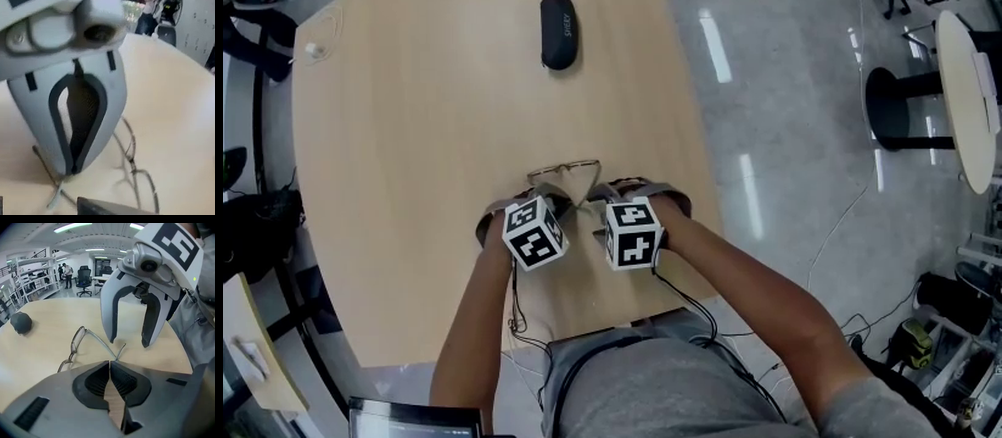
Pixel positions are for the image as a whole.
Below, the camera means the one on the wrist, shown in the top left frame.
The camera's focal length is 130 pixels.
**Which lies at the greater depth: pixel x=72, y=178 or pixel x=127, y=63?**
pixel x=127, y=63

**What's the camera depth reading for pixel x=160, y=108?**
28.6 centimetres

**Tell me if pixel x=8, y=178 is nearer to the camera than 7 centimetres.**
nope

**How far does the camera sit from pixel x=10, y=172?**
11.7 centimetres

**the depth at pixel x=28, y=206?**
9.8 centimetres

